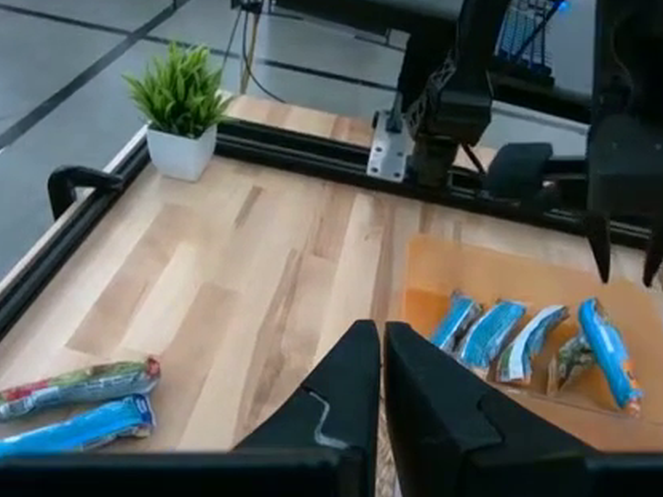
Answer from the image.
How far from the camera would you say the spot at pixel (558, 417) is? Close to 397mm.
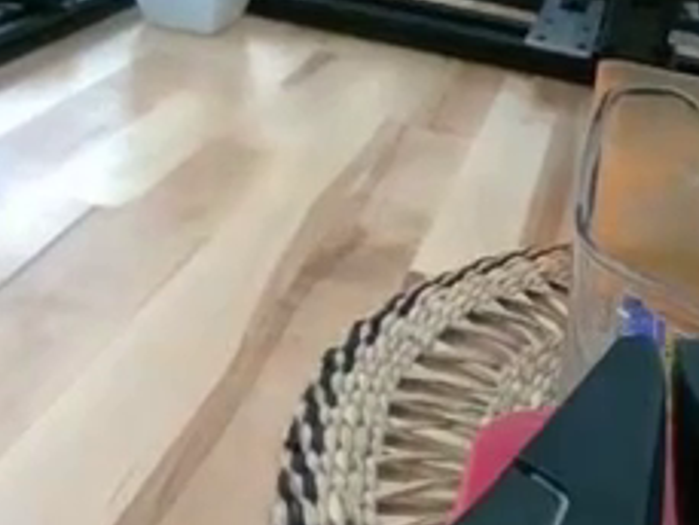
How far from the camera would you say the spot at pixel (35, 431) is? Close to 372mm.
